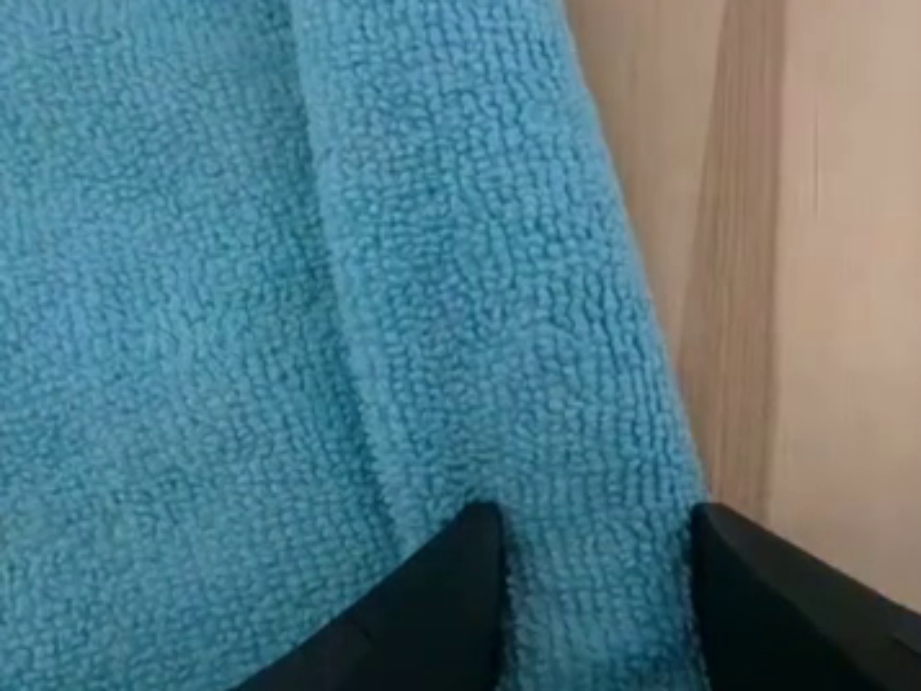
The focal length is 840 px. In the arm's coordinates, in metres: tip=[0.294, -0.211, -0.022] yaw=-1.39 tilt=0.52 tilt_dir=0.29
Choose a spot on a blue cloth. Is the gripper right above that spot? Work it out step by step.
Blue cloth: pixel (215, 300)
Where the gripper would land: (590, 545)
Error right in the picture ≈ -0.056 m
Error up in the picture ≈ 0.037 m
Picture right, in the arm's axes = (cos(yaw), sin(yaw)) = (cos(-1.39), sin(-1.39)) = (0.180, -0.984)
Picture up, in the arm's axes = (-sin(yaw), cos(yaw)) = (0.984, 0.180)
Move = error right × picture right + error up × picture up = -0.056 × (0.180, -0.984) + 0.037 × (0.984, 0.180) = (0.026, 0.062) m
Target = tip + move = (0.294, -0.211) + (0.026, 0.062) = (0.320, -0.149) m
Distance to move = √(0.026² + 0.062²) = 0.067 m
Lined up (within 0.02 m)? 0.067 ≥ 0.02, so no
